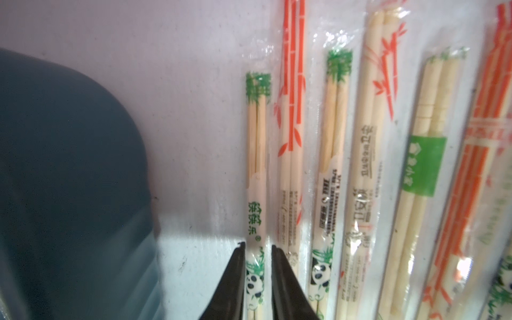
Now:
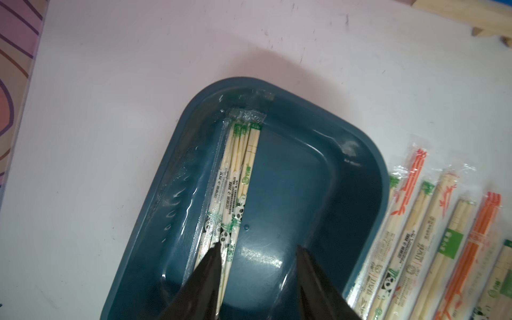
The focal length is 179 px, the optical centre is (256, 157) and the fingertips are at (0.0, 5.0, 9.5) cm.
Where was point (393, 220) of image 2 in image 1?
[286, 165]
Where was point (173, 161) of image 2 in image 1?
out of view
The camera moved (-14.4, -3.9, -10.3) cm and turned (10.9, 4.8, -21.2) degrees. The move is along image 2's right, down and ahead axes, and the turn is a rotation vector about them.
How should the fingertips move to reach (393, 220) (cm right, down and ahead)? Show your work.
Same point in image 1: (286, 165)
Lens distortion: small
With the camera's turn undone = (286, 165) rotated by (-10.9, -4.8, 21.2) degrees = (260, 207)
Parallax in x = 260 - 393 = -133 px
Pixels from centre = 260 - 256 = 4 px
Depth = (focal length × move right - pixels from centre × move ahead) / parallax = (179 × (-14.4) - 4 × (-10.3)) / (-133) = (-2577.6 - (-41.2)) / (-133) = -2536.4 / (-133) = 19.1 cm
Right of the camera ≈ 14.7 cm
Down from the camera ≈ 6.3 cm
Offset = (right, down, depth) - fingertips = (14.7, 6.3, 19.1) - (0.0, 5.0, 9.5) = (14.7, 1.3, 9.6) cm
Between the fingers? no
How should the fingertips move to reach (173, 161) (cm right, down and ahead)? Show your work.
Same point in image 1: out of view, so can't triangulate
Depth ≈ 13.9 cm
Right of the camera = (x - centre x) × depth / focal length = (173 - 256) × 13.9 / 179 = -6.4 cm
Down from the camera = (y - centre y) × depth / focal length = (161 - 157) × 13.9 / 179 = 0.3 cm
Offset = (right, down, depth) - fingertips = (-6.4, 0.3, 13.9) - (0.0, 5.0, 9.5) = (-6.4, -4.7, 4.4) cm
Between the fingers? no
